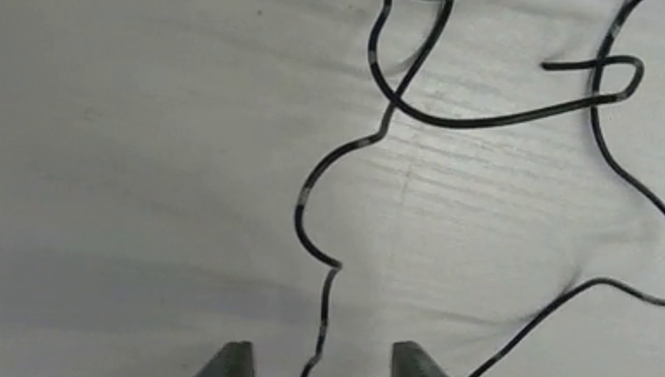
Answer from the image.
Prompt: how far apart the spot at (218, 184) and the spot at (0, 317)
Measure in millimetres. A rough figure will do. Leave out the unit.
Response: 54

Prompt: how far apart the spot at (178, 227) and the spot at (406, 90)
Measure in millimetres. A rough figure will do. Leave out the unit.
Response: 52

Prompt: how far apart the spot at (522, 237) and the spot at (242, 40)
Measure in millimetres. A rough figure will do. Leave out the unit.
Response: 70

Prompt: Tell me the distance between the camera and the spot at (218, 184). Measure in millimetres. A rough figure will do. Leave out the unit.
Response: 146

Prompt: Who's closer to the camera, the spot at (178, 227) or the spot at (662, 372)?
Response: spot at (178, 227)

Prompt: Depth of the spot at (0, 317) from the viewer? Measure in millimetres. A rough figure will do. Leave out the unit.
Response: 151

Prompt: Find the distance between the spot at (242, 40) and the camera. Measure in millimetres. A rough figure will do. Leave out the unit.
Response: 137

